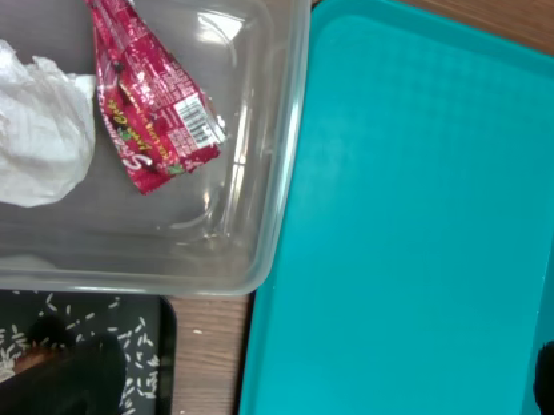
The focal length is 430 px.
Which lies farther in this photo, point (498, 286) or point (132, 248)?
point (498, 286)

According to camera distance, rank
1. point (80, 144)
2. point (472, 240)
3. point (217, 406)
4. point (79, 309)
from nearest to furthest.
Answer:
point (80, 144)
point (79, 309)
point (217, 406)
point (472, 240)

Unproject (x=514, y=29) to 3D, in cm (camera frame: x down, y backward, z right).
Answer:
(-16.4, -36.9, 21.8)

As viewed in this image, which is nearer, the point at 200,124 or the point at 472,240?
the point at 200,124

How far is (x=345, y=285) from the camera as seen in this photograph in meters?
0.350

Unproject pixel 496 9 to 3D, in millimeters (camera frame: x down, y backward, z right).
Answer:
(-178, -363, 196)

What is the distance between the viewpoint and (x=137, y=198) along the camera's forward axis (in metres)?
0.306

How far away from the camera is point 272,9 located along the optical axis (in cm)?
30.5

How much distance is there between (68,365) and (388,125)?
31.0cm

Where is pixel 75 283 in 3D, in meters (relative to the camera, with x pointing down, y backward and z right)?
(0.036, -0.215, -0.093)

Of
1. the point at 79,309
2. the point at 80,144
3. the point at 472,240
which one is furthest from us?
the point at 472,240

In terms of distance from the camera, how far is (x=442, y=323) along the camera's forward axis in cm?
37.5

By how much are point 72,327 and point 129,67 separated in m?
0.173

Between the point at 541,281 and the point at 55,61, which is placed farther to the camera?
the point at 541,281

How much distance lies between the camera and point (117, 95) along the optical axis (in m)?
0.278

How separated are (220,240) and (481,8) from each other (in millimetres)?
299

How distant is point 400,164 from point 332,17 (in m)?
0.127

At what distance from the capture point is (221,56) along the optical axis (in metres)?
0.312

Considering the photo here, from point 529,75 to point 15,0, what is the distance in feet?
1.323

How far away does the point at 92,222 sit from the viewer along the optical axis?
0.301 m

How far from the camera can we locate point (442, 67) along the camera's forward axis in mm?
354

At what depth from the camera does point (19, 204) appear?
0.263m

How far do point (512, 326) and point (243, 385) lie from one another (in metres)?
0.261
